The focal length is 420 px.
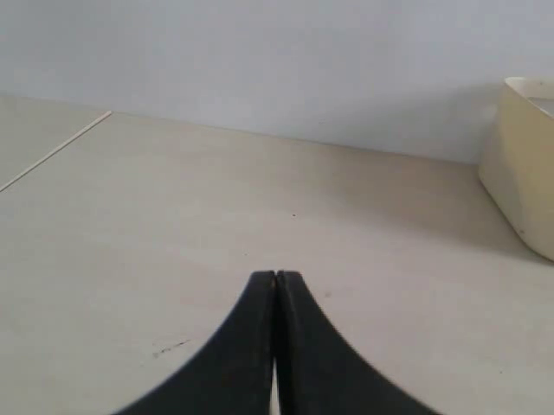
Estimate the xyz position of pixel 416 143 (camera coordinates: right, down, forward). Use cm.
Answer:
(21.8, -6.9, 66.1)

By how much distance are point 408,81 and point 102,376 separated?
52.6 cm

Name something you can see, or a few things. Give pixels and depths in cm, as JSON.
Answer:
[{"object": "cream bin", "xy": [525, 165], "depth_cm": 49.4}]

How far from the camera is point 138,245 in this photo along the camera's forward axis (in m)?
0.426

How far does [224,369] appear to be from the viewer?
7.0 centimetres

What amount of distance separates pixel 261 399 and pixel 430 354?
1.068ft

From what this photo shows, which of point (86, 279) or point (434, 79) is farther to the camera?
point (434, 79)

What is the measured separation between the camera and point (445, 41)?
22.85 inches

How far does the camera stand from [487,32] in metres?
0.566

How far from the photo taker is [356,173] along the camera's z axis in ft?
1.985

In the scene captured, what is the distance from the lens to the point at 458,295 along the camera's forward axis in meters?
0.408

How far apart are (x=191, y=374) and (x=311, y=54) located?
23.50 inches

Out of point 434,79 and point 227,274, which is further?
point 434,79

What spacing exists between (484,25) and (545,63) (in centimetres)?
10.0

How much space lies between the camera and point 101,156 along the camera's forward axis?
0.579 m

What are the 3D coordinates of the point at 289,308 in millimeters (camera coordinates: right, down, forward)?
(3, 26, 94)

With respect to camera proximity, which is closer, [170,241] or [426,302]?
[426,302]

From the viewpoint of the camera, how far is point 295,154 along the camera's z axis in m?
0.639
